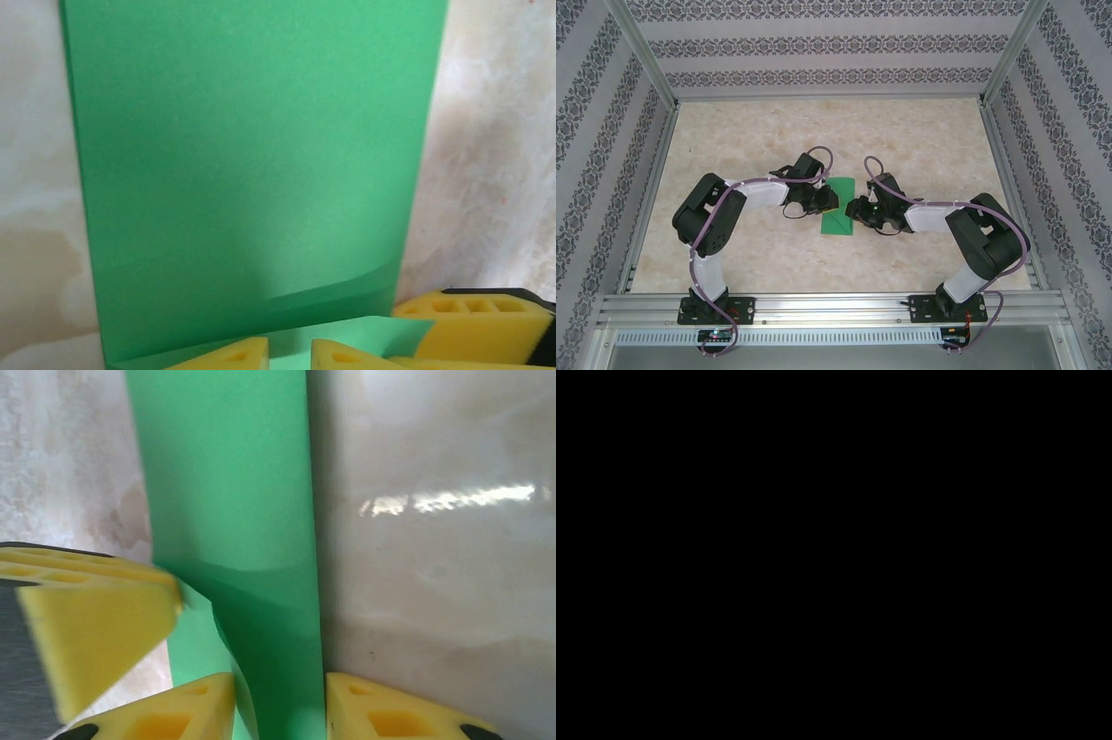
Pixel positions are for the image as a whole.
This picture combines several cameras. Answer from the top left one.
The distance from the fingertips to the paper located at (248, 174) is 5 centimetres.
